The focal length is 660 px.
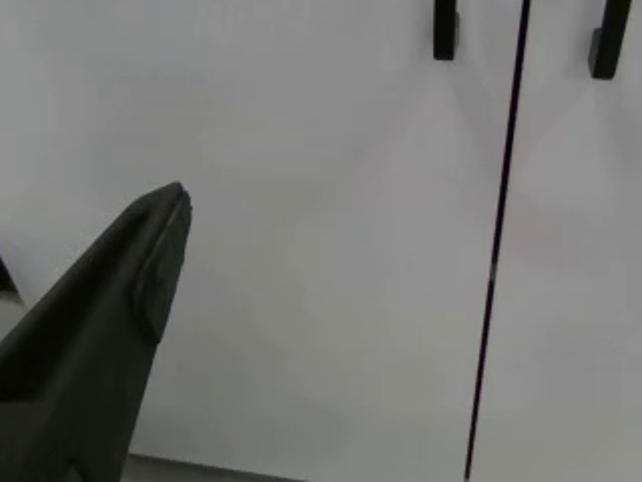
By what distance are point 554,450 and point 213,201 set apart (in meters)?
0.355

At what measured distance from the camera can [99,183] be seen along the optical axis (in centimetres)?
47.3

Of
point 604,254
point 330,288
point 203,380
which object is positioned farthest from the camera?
point 203,380

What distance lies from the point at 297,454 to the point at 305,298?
225 mm

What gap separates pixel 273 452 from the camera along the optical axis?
0.658 meters

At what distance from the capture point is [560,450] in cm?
54.9

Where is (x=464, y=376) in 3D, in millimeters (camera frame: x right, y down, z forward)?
(114, 108, 516)

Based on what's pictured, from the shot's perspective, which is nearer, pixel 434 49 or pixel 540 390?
pixel 434 49

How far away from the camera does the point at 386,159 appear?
0.397 m

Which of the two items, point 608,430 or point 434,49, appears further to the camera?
point 608,430

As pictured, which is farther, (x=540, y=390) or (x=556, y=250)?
(x=540, y=390)

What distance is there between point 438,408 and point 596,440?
13.4cm

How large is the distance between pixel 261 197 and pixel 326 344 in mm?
147

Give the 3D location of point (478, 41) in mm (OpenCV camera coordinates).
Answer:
(82, -104, 333)

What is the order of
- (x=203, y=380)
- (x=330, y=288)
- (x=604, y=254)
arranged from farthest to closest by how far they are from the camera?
(x=203, y=380) → (x=330, y=288) → (x=604, y=254)

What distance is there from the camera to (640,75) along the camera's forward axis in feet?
1.055

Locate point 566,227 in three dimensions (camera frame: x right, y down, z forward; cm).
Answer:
(15.3, -0.8, 39.6)

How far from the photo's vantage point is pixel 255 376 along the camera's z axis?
580 millimetres

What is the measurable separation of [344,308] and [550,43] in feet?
0.818

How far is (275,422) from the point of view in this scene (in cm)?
62.2

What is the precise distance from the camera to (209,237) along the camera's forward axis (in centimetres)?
48.0

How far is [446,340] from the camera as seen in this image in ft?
1.614

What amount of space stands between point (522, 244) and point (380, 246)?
95mm
